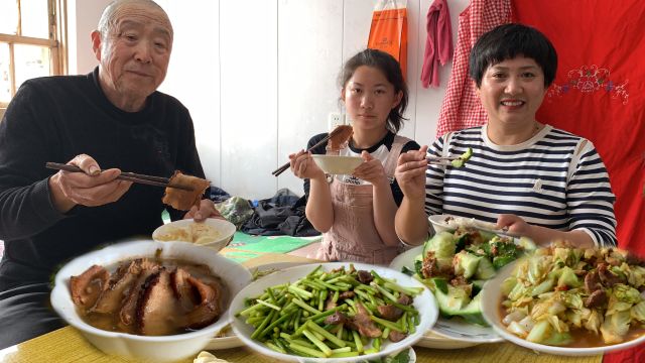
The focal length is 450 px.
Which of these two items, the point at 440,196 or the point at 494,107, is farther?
the point at 440,196

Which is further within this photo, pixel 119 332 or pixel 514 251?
pixel 514 251

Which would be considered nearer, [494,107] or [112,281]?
[112,281]

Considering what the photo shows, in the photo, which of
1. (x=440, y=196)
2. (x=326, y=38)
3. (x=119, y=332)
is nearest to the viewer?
(x=119, y=332)

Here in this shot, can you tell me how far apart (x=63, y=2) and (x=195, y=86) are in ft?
5.94

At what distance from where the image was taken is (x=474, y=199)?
4.25 ft

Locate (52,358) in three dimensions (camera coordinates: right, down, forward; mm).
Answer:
(-392, 257, 650)

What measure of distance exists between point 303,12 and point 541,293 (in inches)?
122

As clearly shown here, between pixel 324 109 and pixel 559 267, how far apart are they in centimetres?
285

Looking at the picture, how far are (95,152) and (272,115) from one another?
277 centimetres

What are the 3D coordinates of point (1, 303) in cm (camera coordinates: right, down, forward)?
(-62, 24, 87)

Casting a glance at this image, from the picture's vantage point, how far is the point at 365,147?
1476mm

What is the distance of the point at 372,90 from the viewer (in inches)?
49.8

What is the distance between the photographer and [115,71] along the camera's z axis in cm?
81

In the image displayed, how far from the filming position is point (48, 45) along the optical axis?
2539mm

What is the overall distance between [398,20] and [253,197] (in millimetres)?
1791

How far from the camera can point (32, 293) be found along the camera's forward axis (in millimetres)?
903

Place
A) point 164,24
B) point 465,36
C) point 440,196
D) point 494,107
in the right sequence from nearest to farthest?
point 164,24, point 494,107, point 440,196, point 465,36

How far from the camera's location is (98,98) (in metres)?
0.93

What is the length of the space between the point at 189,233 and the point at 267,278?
14 centimetres

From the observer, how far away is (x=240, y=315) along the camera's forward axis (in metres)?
0.47

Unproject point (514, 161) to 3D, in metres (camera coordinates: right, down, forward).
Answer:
(0.54, -0.06, 1.26)

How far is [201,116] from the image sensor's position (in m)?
3.98
